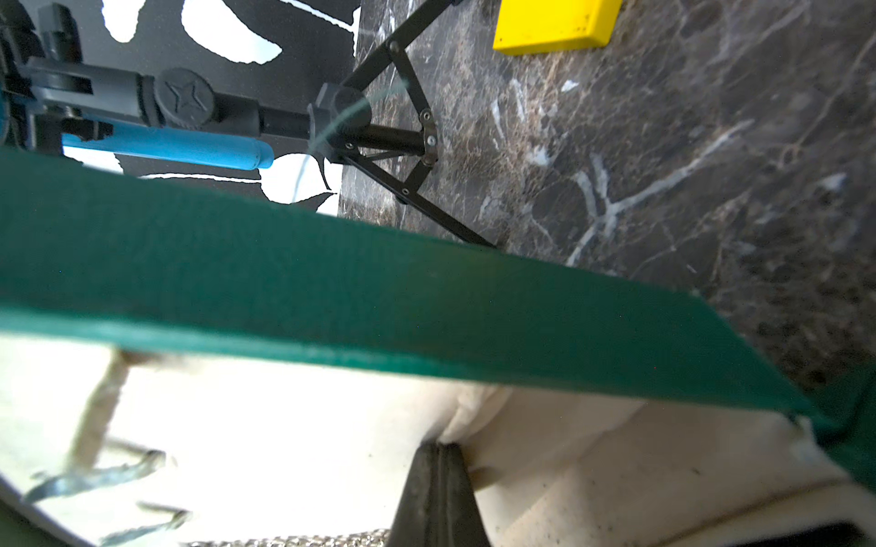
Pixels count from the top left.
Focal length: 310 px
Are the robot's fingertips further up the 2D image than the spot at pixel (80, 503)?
yes
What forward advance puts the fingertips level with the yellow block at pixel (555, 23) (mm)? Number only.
101
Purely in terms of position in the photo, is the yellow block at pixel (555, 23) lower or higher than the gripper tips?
higher
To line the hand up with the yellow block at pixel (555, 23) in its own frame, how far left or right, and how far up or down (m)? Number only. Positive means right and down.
[+0.051, -0.122]
